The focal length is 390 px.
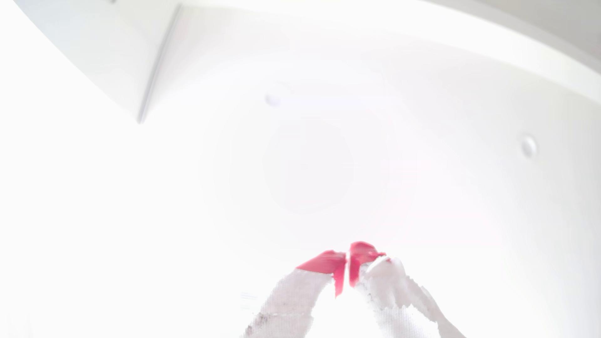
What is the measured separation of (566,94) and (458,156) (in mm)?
130

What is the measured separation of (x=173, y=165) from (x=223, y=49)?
3.37 inches

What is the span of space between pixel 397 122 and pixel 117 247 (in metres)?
0.209

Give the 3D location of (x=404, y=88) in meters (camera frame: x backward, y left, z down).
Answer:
(-0.251, -0.060, -0.060)

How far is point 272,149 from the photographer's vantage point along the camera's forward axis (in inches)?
9.44

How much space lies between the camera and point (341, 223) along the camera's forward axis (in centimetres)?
23.9

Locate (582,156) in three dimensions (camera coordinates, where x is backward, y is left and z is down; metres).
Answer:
(-0.248, -0.224, -0.017)

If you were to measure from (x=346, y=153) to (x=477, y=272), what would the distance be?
0.401 feet

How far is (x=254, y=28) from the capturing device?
9.86 inches

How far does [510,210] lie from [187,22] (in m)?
0.270

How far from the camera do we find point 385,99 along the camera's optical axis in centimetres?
24.9

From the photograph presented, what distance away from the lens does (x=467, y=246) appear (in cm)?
24.0

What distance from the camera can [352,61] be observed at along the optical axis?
0.250 meters

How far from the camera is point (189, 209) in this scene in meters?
0.235

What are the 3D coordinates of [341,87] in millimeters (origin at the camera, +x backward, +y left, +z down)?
(-247, -16, -59)

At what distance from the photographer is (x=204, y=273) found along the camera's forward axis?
231 millimetres

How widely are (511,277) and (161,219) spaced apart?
0.804 feet

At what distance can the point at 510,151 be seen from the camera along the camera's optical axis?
9.79 inches
